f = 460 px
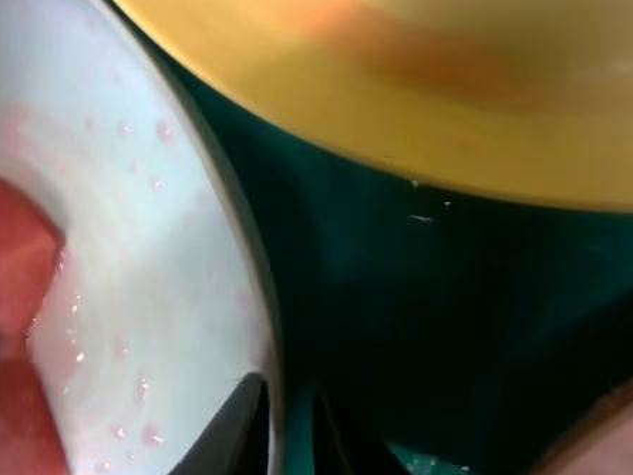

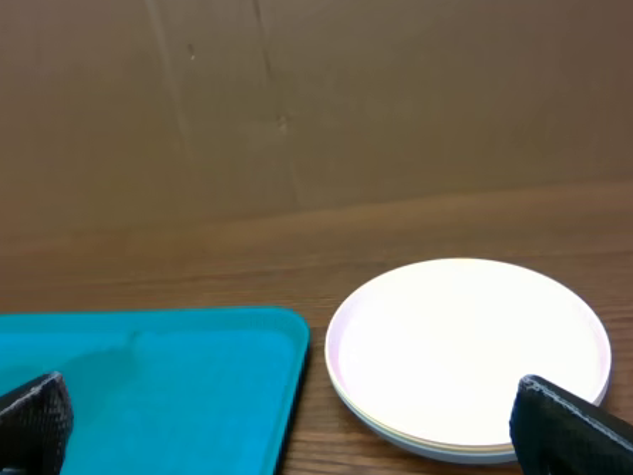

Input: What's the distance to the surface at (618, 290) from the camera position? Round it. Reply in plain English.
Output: The surface at (618, 290) appears at a camera distance of 39 cm.
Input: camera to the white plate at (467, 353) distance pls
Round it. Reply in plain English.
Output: The distance from the camera to the white plate at (467, 353) is 35 cm.
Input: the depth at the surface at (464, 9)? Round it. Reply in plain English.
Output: The camera's distance to the surface at (464, 9) comes out to 52 cm.
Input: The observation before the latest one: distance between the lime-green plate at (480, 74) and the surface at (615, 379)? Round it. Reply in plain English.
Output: The segment joining the lime-green plate at (480, 74) and the surface at (615, 379) has a length of 6 cm.
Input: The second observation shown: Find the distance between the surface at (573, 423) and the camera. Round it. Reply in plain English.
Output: Looking through the camera, the surface at (573, 423) is about 8 cm away.
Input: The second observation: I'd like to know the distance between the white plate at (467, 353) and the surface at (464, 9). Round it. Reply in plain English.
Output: The actual distance between the white plate at (467, 353) and the surface at (464, 9) is close to 38 cm.
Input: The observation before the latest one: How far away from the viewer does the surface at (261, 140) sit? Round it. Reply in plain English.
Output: The camera sees the surface at (261, 140) at a depth of 9 cm.
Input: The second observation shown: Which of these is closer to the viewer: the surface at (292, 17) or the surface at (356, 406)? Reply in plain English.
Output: Measured from the camera, the closer of the surface at (292, 17) and the surface at (356, 406) is the surface at (356, 406).
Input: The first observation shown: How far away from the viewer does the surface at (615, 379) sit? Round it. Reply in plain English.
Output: The estimated depth of the surface at (615, 379) from the camera is 8 cm.
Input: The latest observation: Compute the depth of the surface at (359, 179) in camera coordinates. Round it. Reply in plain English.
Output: The surface at (359, 179) appears at a camera distance of 63 cm.
